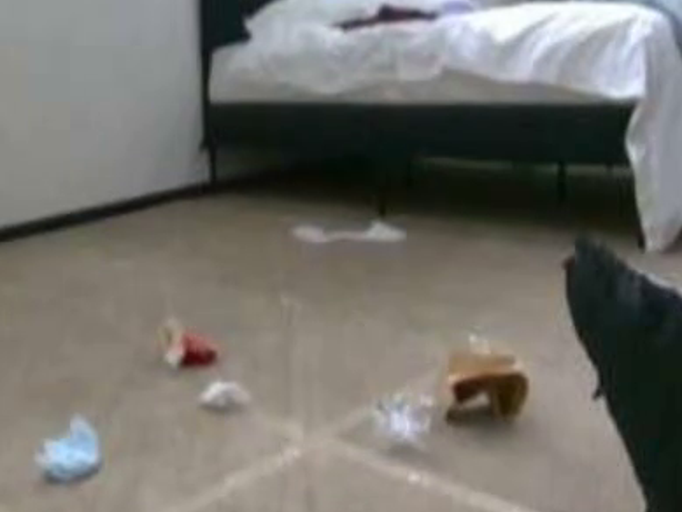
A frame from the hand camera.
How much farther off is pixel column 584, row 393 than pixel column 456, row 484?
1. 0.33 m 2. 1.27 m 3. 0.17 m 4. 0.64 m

1

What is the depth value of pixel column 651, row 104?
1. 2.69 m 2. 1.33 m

1

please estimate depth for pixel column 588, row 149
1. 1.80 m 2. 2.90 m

2

